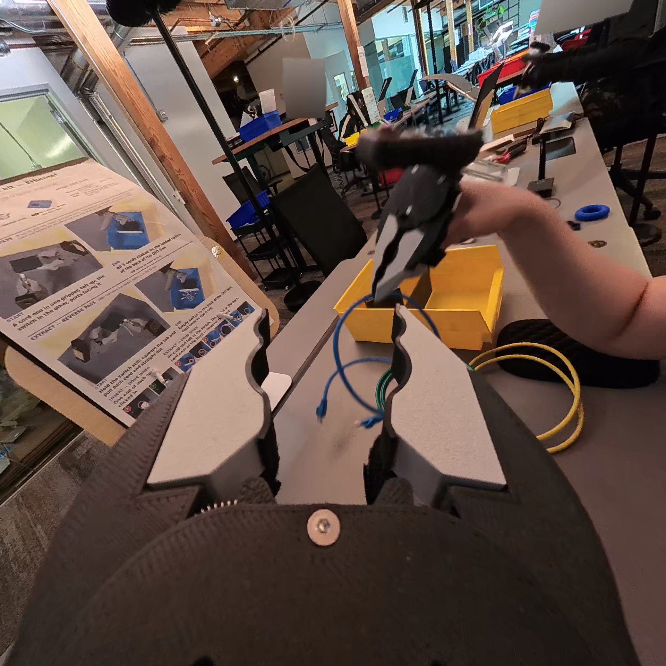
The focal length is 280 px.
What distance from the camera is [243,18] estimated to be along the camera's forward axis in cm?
456.5

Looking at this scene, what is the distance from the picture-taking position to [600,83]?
1445 millimetres

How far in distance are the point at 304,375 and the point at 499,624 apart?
59.1 centimetres

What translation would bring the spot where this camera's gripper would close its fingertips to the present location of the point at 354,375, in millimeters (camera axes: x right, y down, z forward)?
(45, 101, 415)

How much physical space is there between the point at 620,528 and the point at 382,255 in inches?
14.48

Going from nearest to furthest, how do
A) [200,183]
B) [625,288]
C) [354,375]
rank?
[625,288] → [354,375] → [200,183]

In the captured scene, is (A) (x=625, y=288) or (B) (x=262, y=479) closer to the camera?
(B) (x=262, y=479)

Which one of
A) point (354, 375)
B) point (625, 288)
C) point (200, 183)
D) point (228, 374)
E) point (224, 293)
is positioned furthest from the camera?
point (200, 183)

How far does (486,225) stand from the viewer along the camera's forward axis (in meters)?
0.299

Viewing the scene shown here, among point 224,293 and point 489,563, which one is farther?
point 224,293

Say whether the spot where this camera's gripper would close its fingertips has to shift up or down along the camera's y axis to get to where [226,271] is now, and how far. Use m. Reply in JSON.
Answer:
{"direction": "up", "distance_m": 0.101}

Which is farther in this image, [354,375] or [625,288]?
[354,375]

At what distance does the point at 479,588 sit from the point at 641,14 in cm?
212.2

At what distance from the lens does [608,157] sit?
2.270m

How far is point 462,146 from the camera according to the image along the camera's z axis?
254 millimetres

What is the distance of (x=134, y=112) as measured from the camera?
233.2 cm

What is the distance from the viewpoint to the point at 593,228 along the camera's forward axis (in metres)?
0.648

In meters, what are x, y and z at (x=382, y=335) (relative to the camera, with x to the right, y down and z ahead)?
(0.104, 0.005, 0.590)

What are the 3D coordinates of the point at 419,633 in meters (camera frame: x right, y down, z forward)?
(0.012, 0.042, 0.039)

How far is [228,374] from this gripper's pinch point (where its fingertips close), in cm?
7.6

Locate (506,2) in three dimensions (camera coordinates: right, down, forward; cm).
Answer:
(296.4, -565.2, 478.0)

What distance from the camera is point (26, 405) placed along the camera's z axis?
8.011 ft

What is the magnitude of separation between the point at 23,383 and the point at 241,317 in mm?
289

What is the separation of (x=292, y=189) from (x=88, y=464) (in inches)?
86.00

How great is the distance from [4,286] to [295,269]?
8.870ft

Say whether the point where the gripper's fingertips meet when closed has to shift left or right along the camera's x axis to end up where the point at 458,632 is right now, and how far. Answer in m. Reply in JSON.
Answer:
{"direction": "right", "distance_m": 0.018}

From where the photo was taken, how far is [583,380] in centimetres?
38.7
